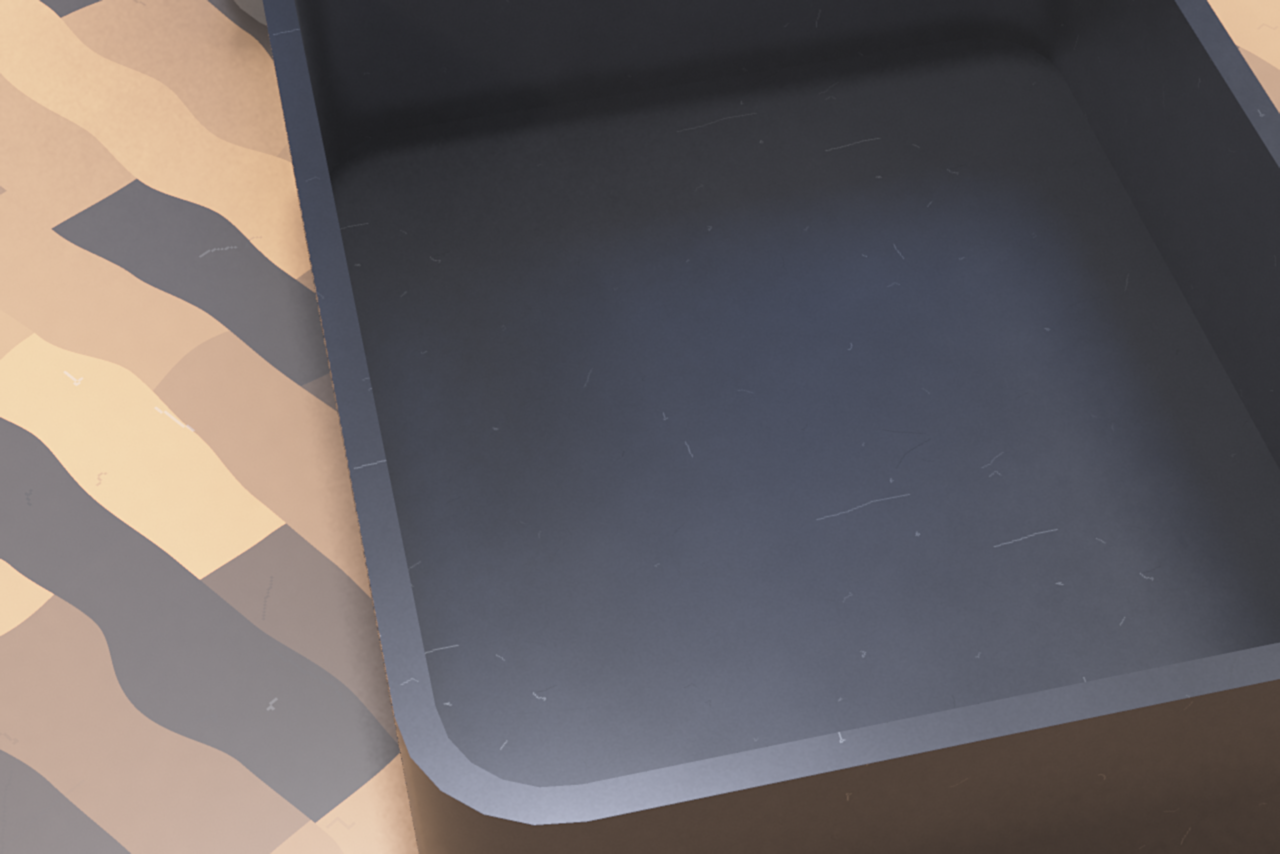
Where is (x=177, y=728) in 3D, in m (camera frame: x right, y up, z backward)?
(-0.104, -0.068, -0.500)

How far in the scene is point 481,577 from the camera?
52.3 cm

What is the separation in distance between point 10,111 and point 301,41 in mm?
137

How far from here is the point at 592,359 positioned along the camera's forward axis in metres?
0.569

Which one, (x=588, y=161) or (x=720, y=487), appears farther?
(x=588, y=161)

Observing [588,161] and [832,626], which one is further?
[588,161]

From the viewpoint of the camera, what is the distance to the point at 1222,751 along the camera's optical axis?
0.433 metres

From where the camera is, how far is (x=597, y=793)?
1.322 ft

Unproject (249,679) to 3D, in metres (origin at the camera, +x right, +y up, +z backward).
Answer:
(-0.089, -0.058, -0.509)

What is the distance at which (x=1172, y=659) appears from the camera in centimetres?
50.4

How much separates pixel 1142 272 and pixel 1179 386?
0.134 feet

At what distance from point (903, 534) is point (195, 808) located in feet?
0.576

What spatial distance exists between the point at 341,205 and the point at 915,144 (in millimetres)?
160

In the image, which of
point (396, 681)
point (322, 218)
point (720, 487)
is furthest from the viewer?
point (720, 487)

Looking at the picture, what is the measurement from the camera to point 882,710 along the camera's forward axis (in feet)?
1.628

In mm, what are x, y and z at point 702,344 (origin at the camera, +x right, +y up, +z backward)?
(16, 21, -572)

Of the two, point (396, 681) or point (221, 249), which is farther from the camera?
point (221, 249)

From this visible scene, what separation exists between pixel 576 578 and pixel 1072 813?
5.41 inches

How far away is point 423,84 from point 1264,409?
0.800 ft

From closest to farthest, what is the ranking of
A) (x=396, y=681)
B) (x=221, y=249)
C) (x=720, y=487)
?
(x=396, y=681), (x=720, y=487), (x=221, y=249)

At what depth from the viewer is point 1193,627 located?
0.510 metres

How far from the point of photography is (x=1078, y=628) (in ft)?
1.674

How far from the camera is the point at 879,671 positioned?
0.503m
